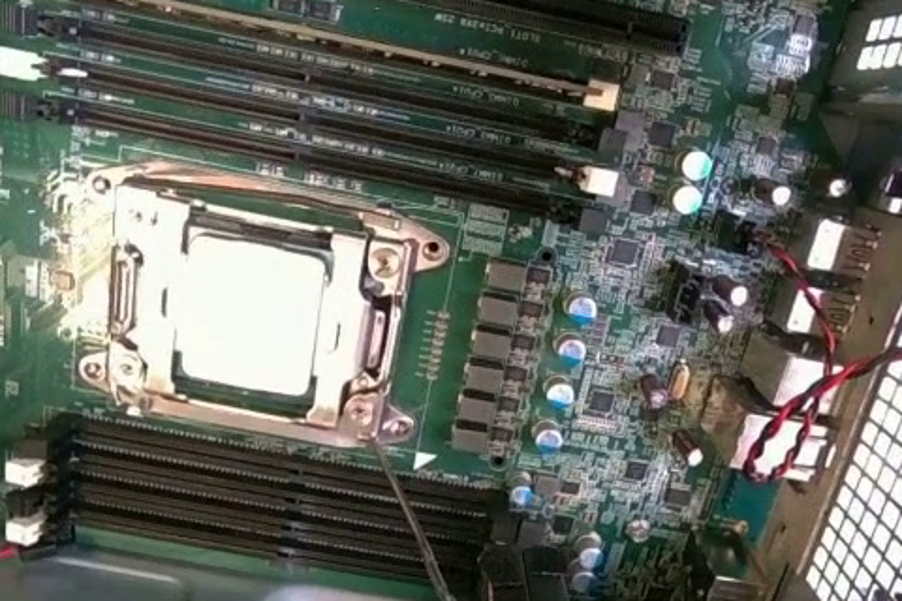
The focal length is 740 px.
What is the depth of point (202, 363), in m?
0.21
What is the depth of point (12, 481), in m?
0.22
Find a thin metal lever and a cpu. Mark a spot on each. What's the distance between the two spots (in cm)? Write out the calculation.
Thin metal lever: at (414, 526), depth ≈ 23.1 cm
Cpu: at (248, 312), depth ≈ 21.0 cm
Difference across the image ≈ 8.0 cm
Depth difference = 23.1 - 21.0 = 2.1 cm
Total distance = √(difference across the image² + depth difference²) = √(8.0² + 2.1²) = 8.3 cm
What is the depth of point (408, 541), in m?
0.24
